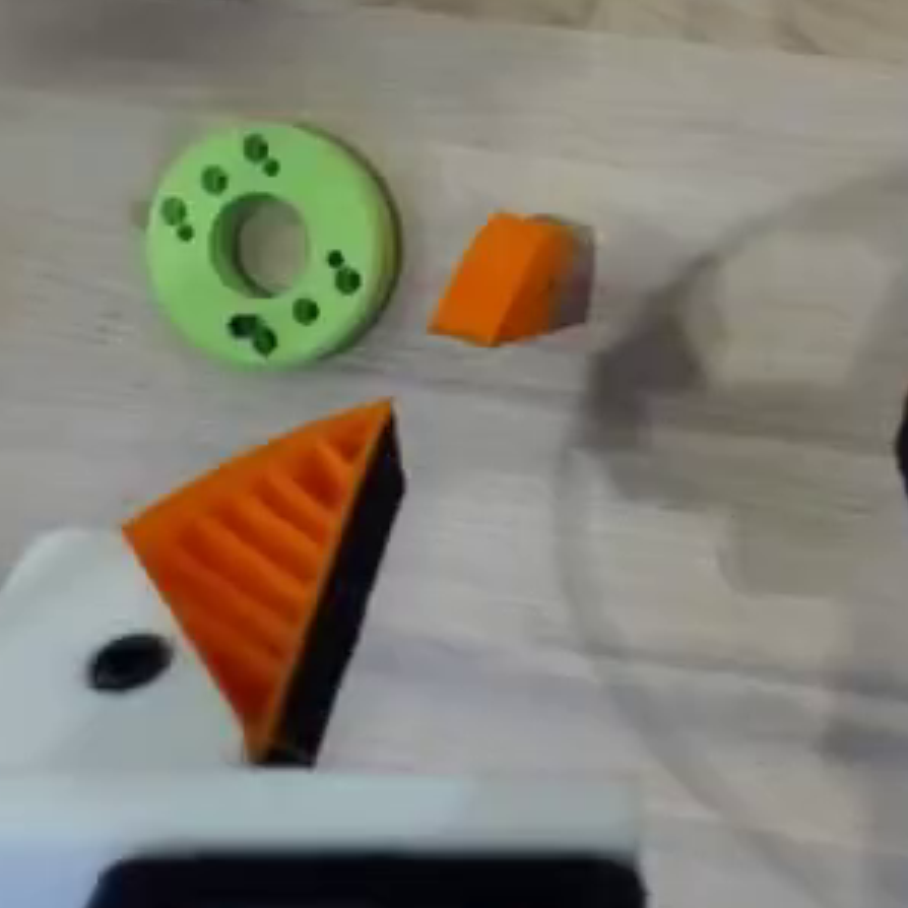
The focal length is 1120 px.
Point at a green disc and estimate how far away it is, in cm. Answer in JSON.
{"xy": [260, 166], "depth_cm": 40.0}
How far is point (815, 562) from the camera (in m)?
0.41
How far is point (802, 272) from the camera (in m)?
0.40
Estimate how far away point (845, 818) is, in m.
0.41
